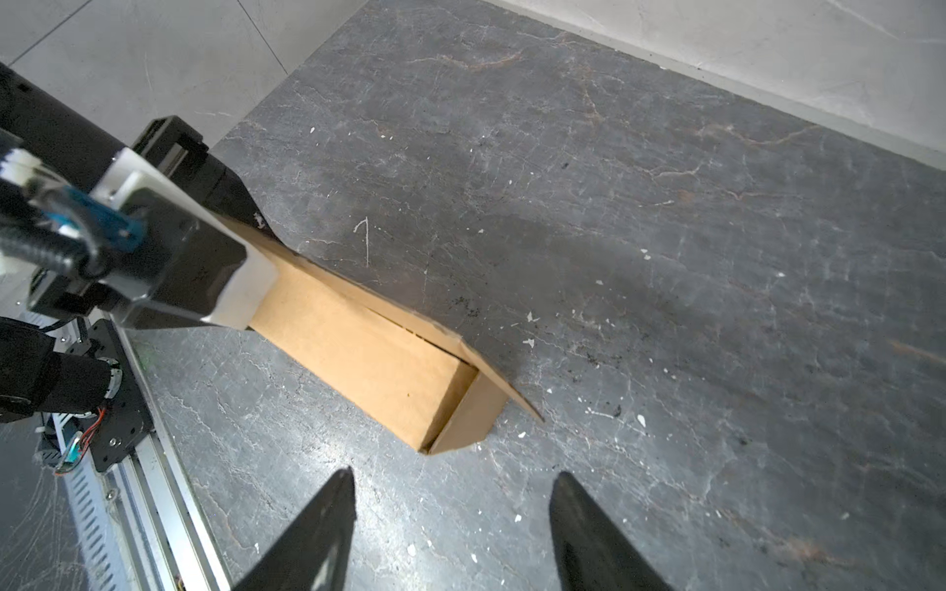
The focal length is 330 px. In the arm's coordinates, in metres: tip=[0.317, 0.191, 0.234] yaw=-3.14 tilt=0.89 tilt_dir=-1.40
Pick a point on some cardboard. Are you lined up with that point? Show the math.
Cardboard: pixel (395, 362)
Spot straight below the gripper: (507, 462)
Offset right in the picture: about -0.042 m
Offset up in the picture: about 0.046 m
Picture right, in the arm's axes = (cos(yaw), sin(yaw)) = (cos(-3.14), sin(-3.14)) = (-1.000, -0.002)
Picture up, in the arm's axes = (-sin(yaw), cos(yaw)) = (0.002, -1.000)
Move = offset right * picture right + offset up * picture up = -0.042 * (-1.000, -0.002) + 0.046 * (0.002, -1.000) = (0.042, -0.046) m
New position = tip + move = (0.317, 0.191) + (0.042, -0.046) = (0.359, 0.145) m
Distance to move = sqrt(0.042^2 + (-0.046)^2) = 0.062 m
Lined up (within 0.02 m)? 0.062 >= 0.02, so no
